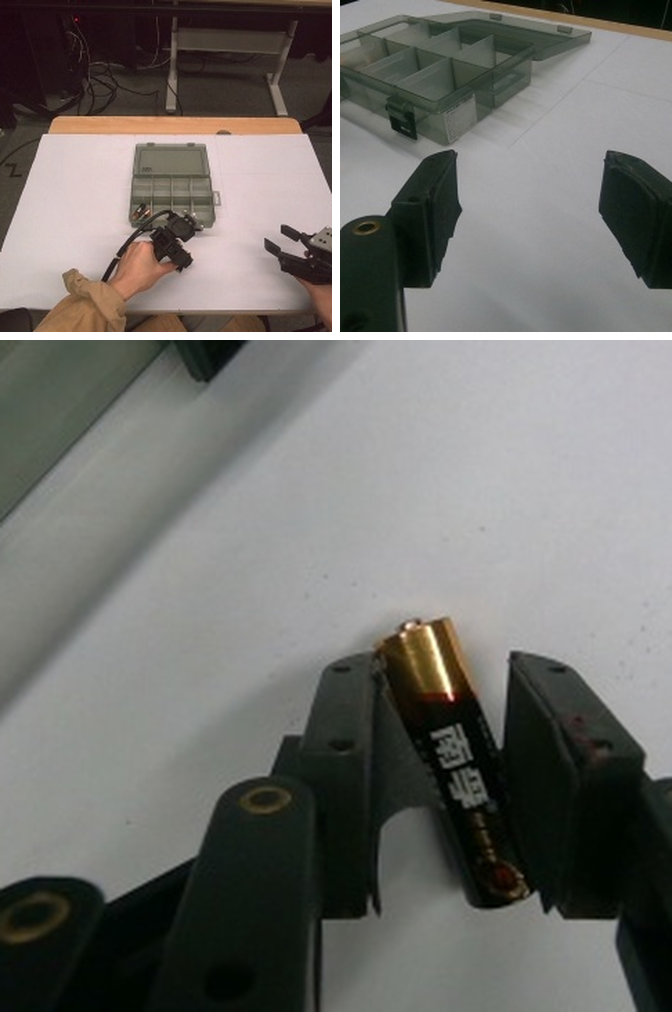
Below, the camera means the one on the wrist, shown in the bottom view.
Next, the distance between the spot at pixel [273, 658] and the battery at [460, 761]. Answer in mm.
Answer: They're about 38 mm apart.
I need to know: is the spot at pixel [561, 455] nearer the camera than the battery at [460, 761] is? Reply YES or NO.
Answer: NO
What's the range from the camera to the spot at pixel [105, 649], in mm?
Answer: I'd estimate 106 mm.
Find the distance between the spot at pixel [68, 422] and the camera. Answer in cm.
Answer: 9.9 cm from the camera.
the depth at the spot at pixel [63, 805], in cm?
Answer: Looks like 10.5 cm.
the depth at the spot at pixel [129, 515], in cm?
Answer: 10.7 cm, roughly.
